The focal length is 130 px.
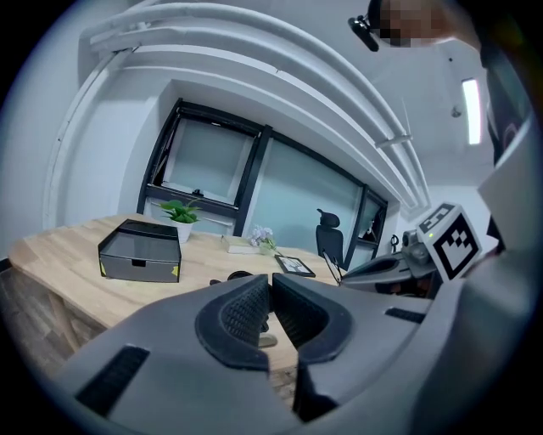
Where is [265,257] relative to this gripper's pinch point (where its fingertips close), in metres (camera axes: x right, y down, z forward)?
(-0.034, 0.178, 0.557)

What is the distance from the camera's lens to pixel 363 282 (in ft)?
0.43

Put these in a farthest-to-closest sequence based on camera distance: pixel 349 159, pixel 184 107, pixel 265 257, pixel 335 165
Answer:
1. pixel 335 165
2. pixel 349 159
3. pixel 184 107
4. pixel 265 257

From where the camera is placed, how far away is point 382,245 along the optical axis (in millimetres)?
2009

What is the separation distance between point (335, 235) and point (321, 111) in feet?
3.96

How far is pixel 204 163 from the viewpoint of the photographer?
1133 mm

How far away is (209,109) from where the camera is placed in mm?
935

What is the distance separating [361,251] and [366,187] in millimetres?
1219

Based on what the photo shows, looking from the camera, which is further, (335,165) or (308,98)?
(335,165)

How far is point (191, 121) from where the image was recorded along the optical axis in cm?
98.5

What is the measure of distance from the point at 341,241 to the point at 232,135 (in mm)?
1577

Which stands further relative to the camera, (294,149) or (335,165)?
(335,165)

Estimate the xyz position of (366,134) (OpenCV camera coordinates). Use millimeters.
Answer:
(1006, -838, 1038)

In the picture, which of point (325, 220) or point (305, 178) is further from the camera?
point (305, 178)

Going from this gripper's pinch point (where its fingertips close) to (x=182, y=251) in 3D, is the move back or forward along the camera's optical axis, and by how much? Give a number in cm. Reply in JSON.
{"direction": "forward", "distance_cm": 32.6}

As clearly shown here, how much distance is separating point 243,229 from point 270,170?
0.66 m

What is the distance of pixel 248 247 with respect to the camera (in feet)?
2.07

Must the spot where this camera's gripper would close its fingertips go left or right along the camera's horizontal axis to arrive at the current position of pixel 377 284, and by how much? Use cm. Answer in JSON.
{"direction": "right", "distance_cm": 12.2}

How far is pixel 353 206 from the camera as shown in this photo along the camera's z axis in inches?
70.52

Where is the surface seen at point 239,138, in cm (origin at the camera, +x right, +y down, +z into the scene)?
(-31.8, -77.8, 118.0)

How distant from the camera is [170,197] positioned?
93.1 cm

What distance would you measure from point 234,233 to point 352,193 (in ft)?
5.78

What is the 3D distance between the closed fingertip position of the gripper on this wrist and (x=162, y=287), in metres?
0.32

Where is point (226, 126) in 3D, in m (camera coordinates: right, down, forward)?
(-0.415, -0.818, 1.020)

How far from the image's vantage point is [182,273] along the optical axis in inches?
12.41

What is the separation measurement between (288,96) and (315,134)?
1.387 feet

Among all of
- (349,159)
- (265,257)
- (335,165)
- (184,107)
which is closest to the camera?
(265,257)
